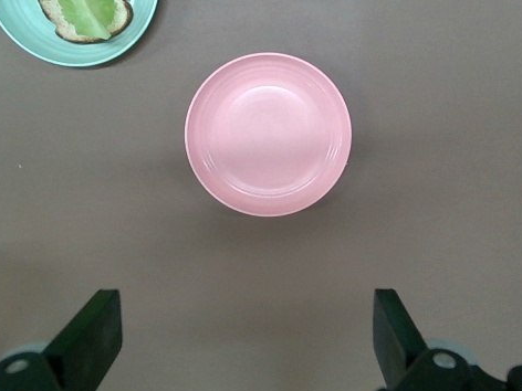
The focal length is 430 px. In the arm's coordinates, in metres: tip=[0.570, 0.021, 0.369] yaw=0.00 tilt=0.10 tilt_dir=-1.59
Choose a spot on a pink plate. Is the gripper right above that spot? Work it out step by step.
Pink plate: at (268, 122)
Where the gripper would land: (267, 132)
Error right in the image ≈ 0.002 m
Error up in the image ≈ 0.013 m
Image right, in the arm's axes = (cos(yaw), sin(yaw)) = (cos(0.00), sin(0.00)) = (1.000, 0.000)
Image up, in the arm's axes = (-sin(yaw), cos(yaw)) = (0.000, 1.000)
Move = error right · image right + error up · image up = 0.002 · (1.000, 0.000) + 0.013 · (0.000, 1.000) = (0.002, 0.013) m
Target = tip + move = (0.570, 0.021) + (0.002, 0.013) = (0.572, 0.034) m
Length of the move = √(0.002² + 0.013²) = 0.013 m
Lined up (within 0.02 m)? 0.013 < 0.02, so yes
